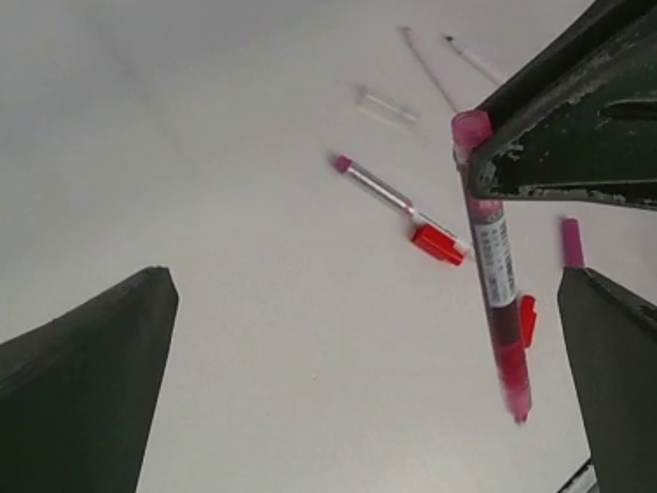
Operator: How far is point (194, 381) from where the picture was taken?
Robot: 35.3cm
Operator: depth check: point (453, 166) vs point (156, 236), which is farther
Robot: Point (453, 166)
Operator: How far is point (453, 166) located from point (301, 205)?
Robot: 11.6cm
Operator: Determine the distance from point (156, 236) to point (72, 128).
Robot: 7.2cm
